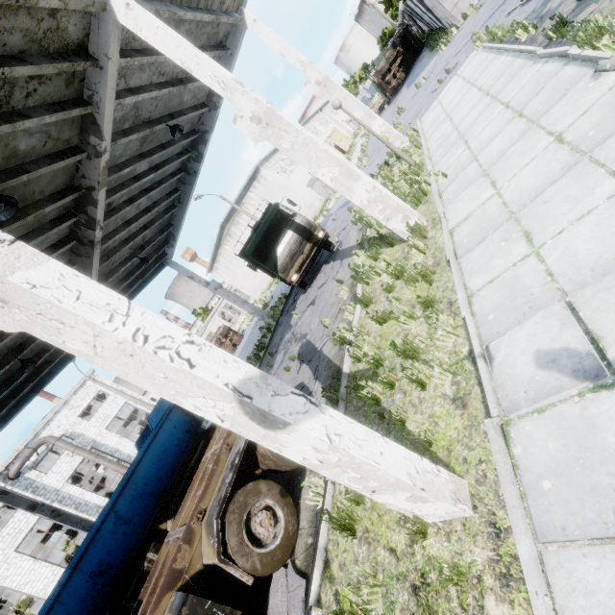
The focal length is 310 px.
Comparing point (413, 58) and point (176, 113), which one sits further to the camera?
point (413, 58)

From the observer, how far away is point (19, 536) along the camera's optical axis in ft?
71.1

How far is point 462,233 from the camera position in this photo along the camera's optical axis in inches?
220

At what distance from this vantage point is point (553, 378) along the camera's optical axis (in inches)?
110

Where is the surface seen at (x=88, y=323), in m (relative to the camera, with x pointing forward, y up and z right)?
(2.12, -0.11, -1.51)

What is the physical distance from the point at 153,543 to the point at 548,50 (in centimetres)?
1421

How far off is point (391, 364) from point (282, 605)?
12.8 feet

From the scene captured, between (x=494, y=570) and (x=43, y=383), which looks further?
(x=43, y=383)

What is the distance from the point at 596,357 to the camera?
8.38 ft

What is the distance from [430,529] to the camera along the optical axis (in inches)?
122

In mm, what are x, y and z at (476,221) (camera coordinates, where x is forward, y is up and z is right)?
(5406, 1512, 2965)

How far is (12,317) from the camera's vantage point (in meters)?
2.29

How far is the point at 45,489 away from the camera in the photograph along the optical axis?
23656mm

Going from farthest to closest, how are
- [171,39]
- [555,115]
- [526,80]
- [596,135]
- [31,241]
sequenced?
[31,241]
[526,80]
[171,39]
[555,115]
[596,135]

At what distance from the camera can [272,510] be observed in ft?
17.2

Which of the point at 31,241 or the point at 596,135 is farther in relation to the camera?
the point at 31,241

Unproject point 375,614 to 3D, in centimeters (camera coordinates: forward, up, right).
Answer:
(314, -314, 69)

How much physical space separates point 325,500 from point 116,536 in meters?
6.42

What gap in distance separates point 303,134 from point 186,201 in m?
11.7

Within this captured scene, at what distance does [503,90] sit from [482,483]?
29.0ft

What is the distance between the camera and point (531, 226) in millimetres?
4133

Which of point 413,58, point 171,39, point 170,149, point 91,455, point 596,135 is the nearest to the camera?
point 596,135

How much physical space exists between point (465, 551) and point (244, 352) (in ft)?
82.3
